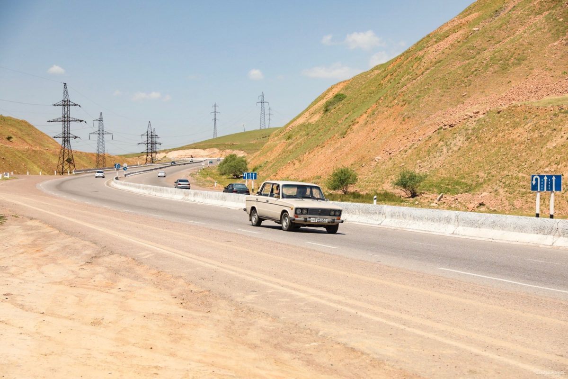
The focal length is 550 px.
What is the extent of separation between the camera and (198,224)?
2152 centimetres

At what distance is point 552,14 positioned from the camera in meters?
52.2

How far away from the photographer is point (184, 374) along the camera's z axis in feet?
16.3

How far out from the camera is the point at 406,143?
50.5 meters

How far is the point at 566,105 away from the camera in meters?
39.0

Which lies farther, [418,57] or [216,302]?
[418,57]

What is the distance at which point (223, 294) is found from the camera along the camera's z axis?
884 cm

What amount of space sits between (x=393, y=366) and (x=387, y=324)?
5.17ft

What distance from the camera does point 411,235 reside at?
20.1 meters

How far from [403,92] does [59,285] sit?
54.4 meters

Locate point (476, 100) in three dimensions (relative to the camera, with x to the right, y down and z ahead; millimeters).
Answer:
(17052, -7846, 48438)

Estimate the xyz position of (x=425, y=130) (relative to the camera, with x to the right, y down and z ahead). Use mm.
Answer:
(13010, -5408, 50281)

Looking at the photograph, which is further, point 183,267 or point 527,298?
point 183,267

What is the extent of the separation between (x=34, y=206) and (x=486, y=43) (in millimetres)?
45798

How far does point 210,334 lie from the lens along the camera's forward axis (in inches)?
256

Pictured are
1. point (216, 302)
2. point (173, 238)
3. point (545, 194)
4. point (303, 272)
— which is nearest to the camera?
point (216, 302)

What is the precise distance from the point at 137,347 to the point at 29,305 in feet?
8.79

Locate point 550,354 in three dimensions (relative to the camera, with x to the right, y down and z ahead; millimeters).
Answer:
(2800, 1735, 5762)

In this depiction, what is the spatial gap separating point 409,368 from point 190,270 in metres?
6.53

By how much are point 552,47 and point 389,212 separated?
33.8 metres

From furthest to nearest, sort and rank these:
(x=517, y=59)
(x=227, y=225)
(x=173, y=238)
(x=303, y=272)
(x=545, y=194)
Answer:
(x=517, y=59) → (x=545, y=194) → (x=227, y=225) → (x=173, y=238) → (x=303, y=272)

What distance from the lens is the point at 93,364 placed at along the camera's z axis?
5129mm

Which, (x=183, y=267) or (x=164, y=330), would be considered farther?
(x=183, y=267)
